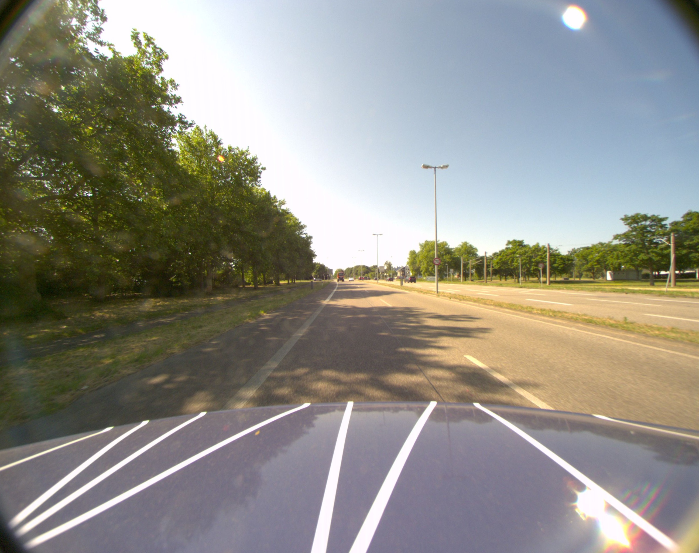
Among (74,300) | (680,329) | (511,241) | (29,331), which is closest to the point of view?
(680,329)

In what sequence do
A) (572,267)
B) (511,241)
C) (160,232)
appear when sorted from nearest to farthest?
(160,232)
(511,241)
(572,267)

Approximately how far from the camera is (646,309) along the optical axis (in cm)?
1174

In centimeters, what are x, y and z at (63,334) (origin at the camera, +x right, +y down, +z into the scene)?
(-1046, 202, 892)

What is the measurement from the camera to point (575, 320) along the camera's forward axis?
830 cm

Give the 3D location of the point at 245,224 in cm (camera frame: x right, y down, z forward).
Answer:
(-1062, -549, 2461)

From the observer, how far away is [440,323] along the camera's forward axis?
840cm

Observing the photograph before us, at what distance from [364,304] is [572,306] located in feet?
36.4

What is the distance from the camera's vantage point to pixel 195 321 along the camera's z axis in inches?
426

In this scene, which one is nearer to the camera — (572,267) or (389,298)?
(389,298)

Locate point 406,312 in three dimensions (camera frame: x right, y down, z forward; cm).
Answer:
(252, 150, 1113)

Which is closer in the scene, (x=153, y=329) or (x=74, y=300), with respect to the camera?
(x=153, y=329)

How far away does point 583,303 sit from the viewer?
14.6 m

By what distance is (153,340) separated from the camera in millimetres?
7453

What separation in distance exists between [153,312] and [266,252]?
37.9 ft

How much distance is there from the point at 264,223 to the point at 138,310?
12920mm

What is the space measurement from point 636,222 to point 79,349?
6537 centimetres

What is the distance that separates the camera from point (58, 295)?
1043 inches

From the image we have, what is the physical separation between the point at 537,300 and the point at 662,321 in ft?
26.3

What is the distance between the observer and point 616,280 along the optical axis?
71720mm

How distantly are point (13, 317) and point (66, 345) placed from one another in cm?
1034

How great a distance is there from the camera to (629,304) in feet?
45.7

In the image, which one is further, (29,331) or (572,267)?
(572,267)
